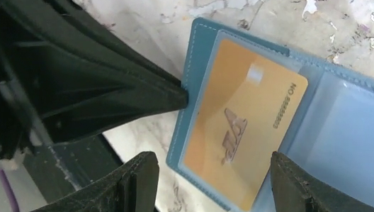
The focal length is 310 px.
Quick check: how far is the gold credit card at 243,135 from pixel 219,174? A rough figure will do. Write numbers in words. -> Three centimetres.
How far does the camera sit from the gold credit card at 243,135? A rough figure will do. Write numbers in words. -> Seventeen centimetres.
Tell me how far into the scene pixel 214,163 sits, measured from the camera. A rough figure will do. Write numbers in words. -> Nineteen centimetres.
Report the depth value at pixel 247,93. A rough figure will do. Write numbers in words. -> Sixteen centimetres.
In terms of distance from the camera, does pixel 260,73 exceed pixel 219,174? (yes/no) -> No.
